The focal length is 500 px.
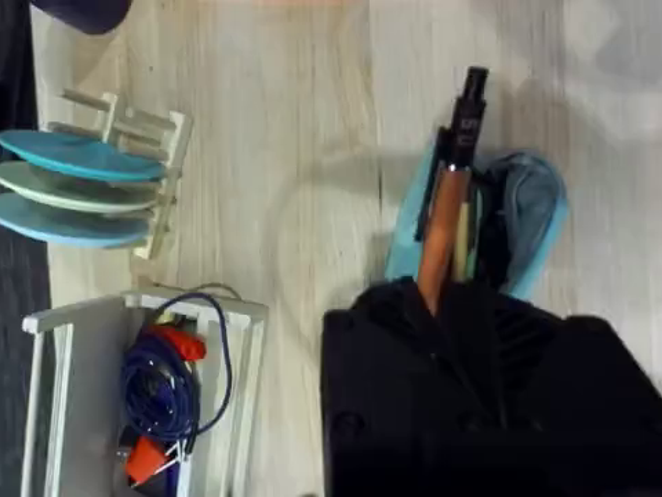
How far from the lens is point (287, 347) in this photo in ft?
1.359

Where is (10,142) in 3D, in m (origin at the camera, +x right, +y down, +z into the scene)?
(-0.217, -0.071, 0.334)

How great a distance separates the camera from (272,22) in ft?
1.340

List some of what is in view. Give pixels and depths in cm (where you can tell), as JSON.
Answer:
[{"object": "bag", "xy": [537, 207], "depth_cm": 31.1}, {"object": "orange pen", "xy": [446, 207]}, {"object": "blue cable", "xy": [160, 387]}]

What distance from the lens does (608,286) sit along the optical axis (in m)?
0.359

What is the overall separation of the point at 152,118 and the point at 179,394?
0.210 meters

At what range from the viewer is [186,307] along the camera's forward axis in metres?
0.388

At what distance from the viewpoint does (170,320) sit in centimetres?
41.2

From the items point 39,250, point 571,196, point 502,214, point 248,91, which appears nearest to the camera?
point 502,214

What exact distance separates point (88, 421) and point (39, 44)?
1.130ft

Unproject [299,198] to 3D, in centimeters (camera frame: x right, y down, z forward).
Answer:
(-2.5, -4.1, 40.8)

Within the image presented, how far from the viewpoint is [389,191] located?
15.39 inches

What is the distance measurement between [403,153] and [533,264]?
0.144 metres

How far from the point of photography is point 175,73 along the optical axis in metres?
0.429

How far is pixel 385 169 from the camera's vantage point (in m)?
0.391

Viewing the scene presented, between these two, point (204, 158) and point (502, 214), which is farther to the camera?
point (204, 158)

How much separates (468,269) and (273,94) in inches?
8.21

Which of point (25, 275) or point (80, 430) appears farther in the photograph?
point (25, 275)
